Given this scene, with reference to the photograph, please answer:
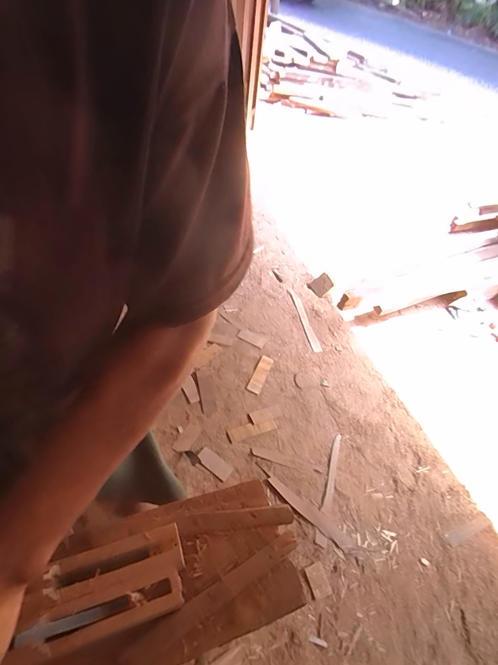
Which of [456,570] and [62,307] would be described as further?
[456,570]

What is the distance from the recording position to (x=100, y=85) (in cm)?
15.2

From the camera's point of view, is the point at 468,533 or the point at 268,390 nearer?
the point at 468,533

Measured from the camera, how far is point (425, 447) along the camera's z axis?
128.2 centimetres

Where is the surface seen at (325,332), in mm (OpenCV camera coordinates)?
(363, 1, 1676)

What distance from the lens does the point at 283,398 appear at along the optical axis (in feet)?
4.767

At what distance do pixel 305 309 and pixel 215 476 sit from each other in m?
0.922

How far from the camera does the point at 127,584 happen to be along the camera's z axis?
1.089 feet

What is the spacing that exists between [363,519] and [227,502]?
0.855 meters

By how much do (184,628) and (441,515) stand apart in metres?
1.051

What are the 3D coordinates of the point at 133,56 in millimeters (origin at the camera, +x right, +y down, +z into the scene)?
(-49, -116, 151)

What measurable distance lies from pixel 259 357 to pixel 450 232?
1.493 m

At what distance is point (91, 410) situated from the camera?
0.892ft

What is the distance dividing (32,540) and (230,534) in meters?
0.256

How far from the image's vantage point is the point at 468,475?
172.8 centimetres

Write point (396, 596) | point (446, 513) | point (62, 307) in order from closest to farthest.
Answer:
1. point (62, 307)
2. point (396, 596)
3. point (446, 513)

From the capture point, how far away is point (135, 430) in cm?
29.3

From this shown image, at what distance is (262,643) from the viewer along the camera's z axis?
2.852 feet

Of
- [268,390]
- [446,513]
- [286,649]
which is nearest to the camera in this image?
[286,649]

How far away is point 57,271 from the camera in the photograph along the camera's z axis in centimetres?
19.8

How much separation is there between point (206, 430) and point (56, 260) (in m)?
1.187

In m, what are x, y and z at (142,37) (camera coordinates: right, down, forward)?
(-0.044, -0.121, 0.148)

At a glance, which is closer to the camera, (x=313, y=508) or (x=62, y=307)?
(x=62, y=307)
